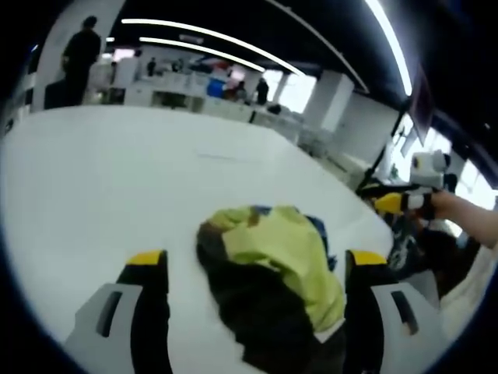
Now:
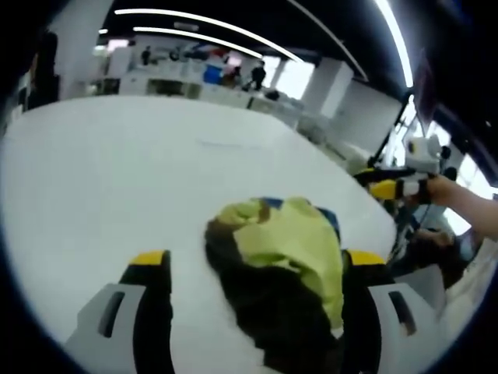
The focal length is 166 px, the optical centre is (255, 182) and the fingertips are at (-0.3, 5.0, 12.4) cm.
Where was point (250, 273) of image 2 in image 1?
[237, 273]
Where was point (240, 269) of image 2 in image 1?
[226, 268]
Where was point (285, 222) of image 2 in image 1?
[273, 227]
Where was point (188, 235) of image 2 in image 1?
[181, 236]
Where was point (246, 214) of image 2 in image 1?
[236, 219]
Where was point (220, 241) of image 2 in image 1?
[210, 242]
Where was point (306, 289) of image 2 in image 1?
[289, 291]
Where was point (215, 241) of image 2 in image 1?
[205, 242]
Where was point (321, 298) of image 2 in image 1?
[304, 301]
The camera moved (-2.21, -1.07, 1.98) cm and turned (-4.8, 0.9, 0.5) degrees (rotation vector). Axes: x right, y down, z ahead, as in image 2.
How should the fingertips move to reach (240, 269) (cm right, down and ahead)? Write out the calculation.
Same point in image 1: (226, 268)
Lens distortion: large, but it mostly cancels out here
Without the rotation = (226, 268) rotated by (4.8, -0.9, -0.5) degrees = (225, 252)
Shift in y = 252 - 269 = -17 px
Pixels from centre = 252 - 182 = 70 px
Depth = (focal length · move down - pixels from centre · move ahead) / shift = (166 · (-1.07) - 70 · 1.98) / (-17) = (-177.62 - 138.6) / (-17) = -316.22 / (-17) = 18.6 cm
Right of the camera ≈ -1.9 cm
Down from the camera ≈ 10.8 cm
From the fingertips = (right, down, depth) - fingertips = (-1.9, 10.8, 18.6) - (-0.3, 5.0, 12.4) = (-1.6, 5.8, 6.2) cm
Between the fingers? no
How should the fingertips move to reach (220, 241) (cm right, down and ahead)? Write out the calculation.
Same point in image 1: (210, 242)
Lens distortion: too large to triangulate
Estimated depth ≈ 22.1 cm
Right of the camera ≈ -4.9 cm
Down from the camera ≈ 8.3 cm
From the fingertips = (right, down, depth) - fingertips = (-4.9, 8.3, 22.1) - (-0.3, 5.0, 12.4) = (-4.6, 3.3, 9.7) cm
Between the fingers? no
